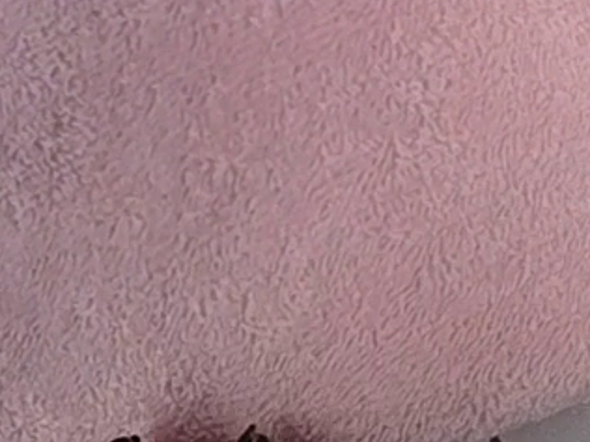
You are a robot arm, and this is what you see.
<question>Estimate how far from the lens the point at (x=251, y=209) is. (in millimeters)</question>
<answer>107 mm</answer>
<question>Taking 80 mm as the threshold, is the point at (x=514, y=293) beyond it from the camera? Return a boolean.</question>
<answer>true</answer>
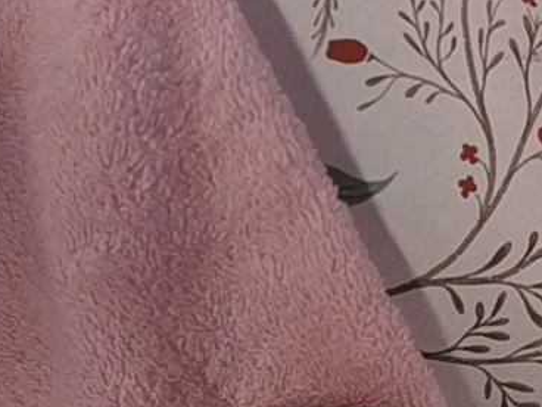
<question>Estimate how far from the lens the point at (x=416, y=272) is. (in millimeters)</question>
<answer>97 mm</answer>
<question>Taking 60 mm as the threshold, is the point at (x=173, y=99) beyond it from the camera? Return a boolean.</question>
<answer>true</answer>
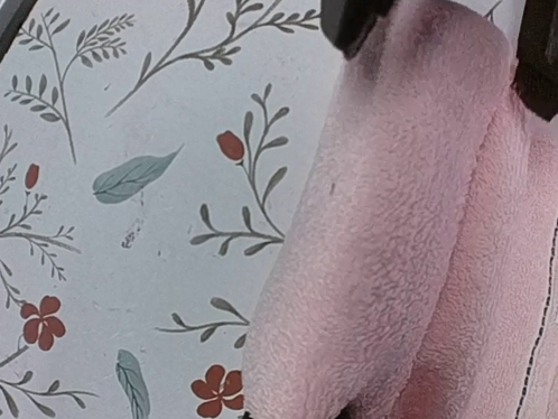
<question>Estimate how far from the lens the point at (x=130, y=19) is. (in millimeters)</question>
<answer>123 mm</answer>
<question>Taking 100 mm as the threshold, is the point at (x=442, y=171) beyond it from the camera? Return a boolean.</question>
<answer>false</answer>
